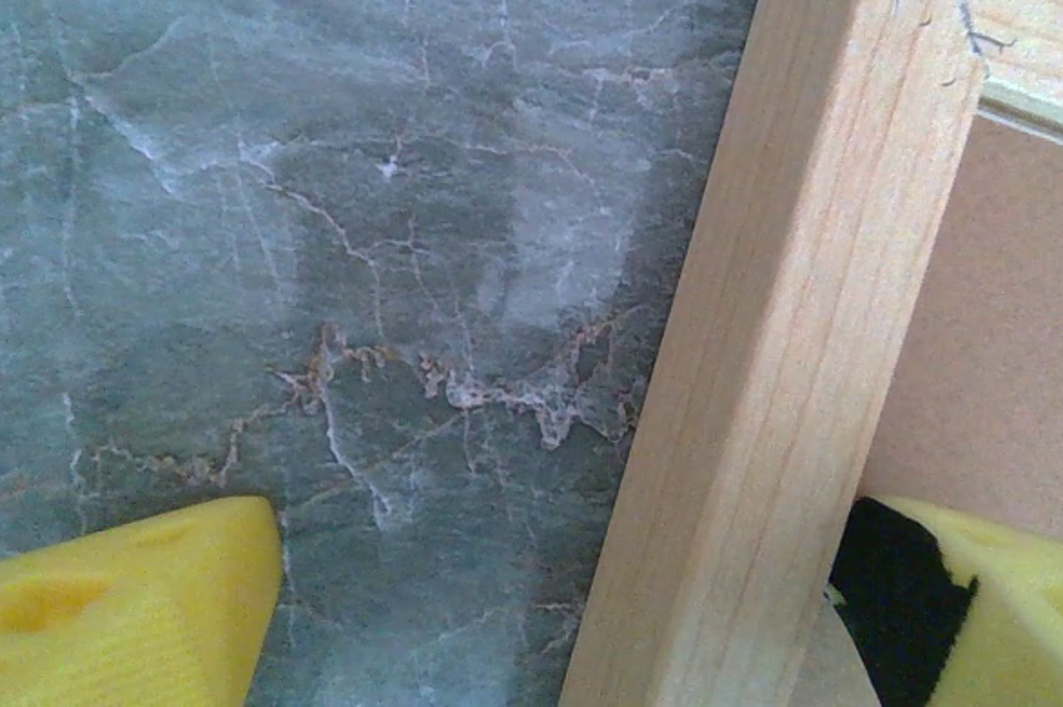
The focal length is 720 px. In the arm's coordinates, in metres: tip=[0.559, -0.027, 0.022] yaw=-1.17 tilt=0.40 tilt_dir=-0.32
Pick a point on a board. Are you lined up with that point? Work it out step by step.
Board: at (1042, 327)
Going straight down, the gripper lands at: (555, 508)
Error right in the picture ≈ 0.077 m
Error up in the picture ≈ 0.022 m
Picture right, in the arm's axes = (cos(yaw), sin(yaw)) = (cos(-1.17), sin(-1.17)) = (0.390, -0.921)
Picture up, in the arm's axes = (-sin(yaw), cos(yaw)) = (0.921, 0.390)
Move = error right · picture right + error up · picture up = 0.077 · (0.390, -0.921) + 0.022 · (0.921, 0.390) = (0.050, -0.062) m
Target = tip + move = (0.559, -0.027) + (0.050, -0.062) = (0.609, -0.089) m
Distance to move = √(0.050² + (-0.062)²) = 0.080 m
Lined up (within 0.02 m)? 0.080 ≥ 0.02, so no
